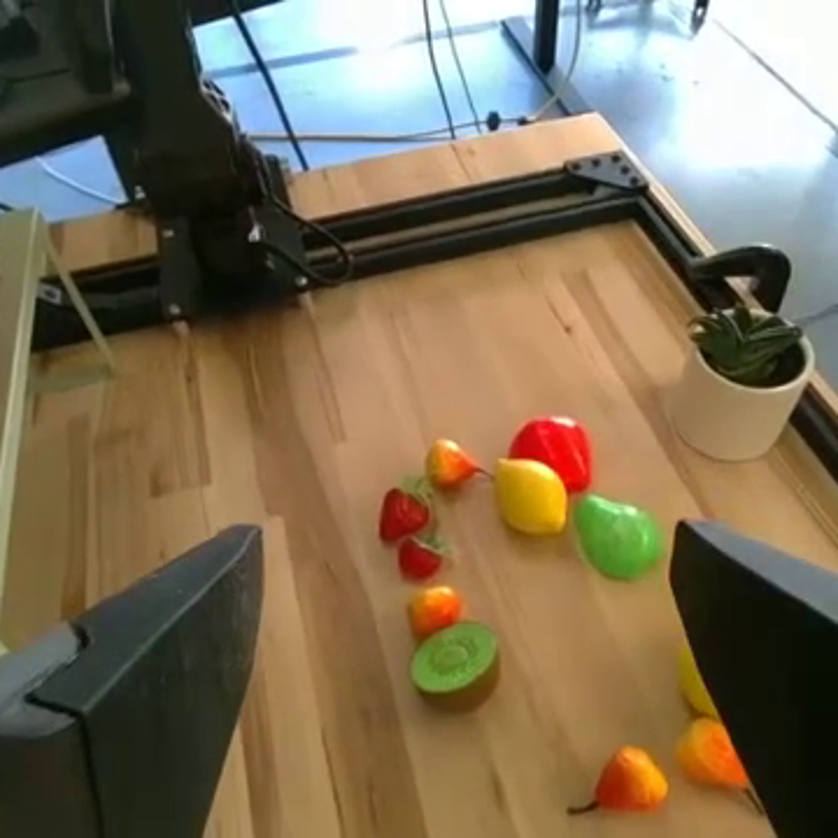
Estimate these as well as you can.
- the lemon at pixel (527, 494) width, estimated: 45 mm
- depth at the small potted plant at pixel (741, 382): 481 mm
- distance from the red pepper at pixel (552, 448) to the lemon at pixel (527, 494): 47 mm
- the strawberry at pixel (403, 513) distance to camera: 478 mm
- the lemon at pixel (527, 494) distance from lens: 471 mm
